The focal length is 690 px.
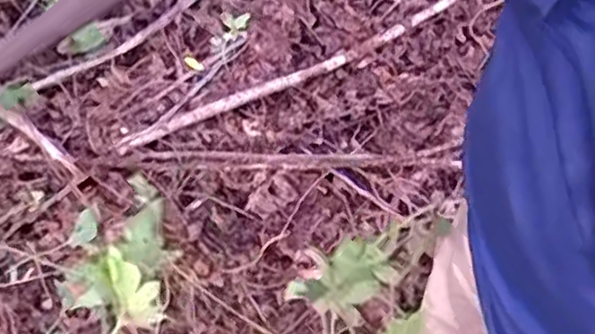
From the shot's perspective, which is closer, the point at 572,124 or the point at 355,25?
the point at 572,124

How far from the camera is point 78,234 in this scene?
133.0cm

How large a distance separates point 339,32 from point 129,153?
0.581 metres

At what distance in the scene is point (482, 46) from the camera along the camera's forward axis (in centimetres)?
156.0

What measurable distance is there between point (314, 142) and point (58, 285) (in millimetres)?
579

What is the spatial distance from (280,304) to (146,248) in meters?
0.788

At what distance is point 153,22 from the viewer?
1.561 m

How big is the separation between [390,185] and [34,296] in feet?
2.308

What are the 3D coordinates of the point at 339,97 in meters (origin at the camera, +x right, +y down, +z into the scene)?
(0.093, -0.157, 1.545)

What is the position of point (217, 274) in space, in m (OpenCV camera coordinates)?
(-0.154, 0.206, 1.332)

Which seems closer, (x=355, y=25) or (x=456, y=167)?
(x=456, y=167)

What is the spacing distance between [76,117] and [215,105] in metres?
0.299

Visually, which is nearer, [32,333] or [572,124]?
[572,124]

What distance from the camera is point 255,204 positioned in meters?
1.404

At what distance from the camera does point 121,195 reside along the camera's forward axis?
54.35 inches

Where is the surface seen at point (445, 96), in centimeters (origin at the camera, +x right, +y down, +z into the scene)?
(33.0, -15.7, 152.7)

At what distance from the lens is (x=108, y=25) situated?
1501 millimetres

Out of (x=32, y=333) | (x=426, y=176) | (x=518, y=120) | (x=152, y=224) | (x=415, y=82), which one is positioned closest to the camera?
(x=518, y=120)

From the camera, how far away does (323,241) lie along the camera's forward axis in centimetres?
136.9

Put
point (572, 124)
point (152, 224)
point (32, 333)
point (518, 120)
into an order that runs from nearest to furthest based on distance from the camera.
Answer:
1. point (572, 124)
2. point (518, 120)
3. point (152, 224)
4. point (32, 333)

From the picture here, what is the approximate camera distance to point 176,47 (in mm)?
1555

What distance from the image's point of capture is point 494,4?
1.599 metres

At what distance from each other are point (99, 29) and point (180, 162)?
1.141 ft
